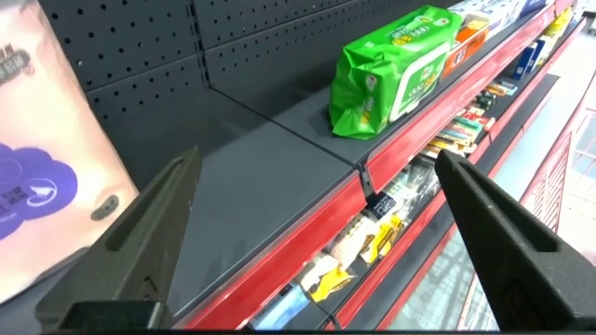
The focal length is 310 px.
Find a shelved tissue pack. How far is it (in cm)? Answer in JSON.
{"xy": [392, 61], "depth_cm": 31.1}
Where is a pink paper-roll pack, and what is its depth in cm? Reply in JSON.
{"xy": [67, 186], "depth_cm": 23.6}
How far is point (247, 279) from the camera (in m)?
0.264
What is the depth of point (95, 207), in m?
0.262
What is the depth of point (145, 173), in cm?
35.5
